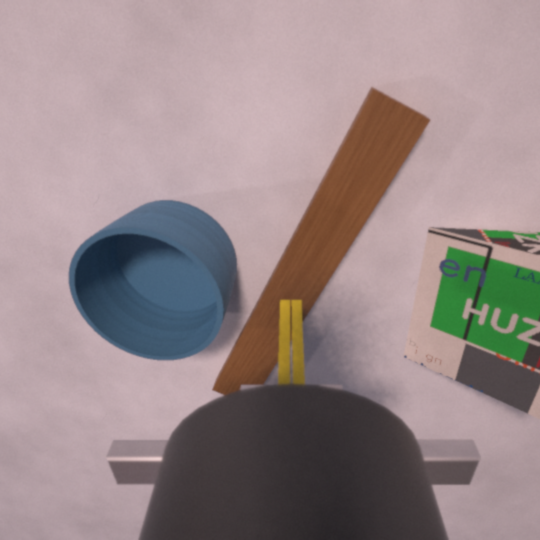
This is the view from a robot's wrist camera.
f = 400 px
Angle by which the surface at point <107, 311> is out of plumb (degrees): 3
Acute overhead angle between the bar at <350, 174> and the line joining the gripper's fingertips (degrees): 64
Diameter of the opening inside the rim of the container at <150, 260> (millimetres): 63
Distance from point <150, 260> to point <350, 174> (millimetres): 108
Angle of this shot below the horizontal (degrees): 59
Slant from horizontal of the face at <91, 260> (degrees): 87
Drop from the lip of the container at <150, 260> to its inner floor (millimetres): 34
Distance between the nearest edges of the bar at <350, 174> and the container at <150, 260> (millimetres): 15
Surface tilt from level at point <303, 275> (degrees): 0
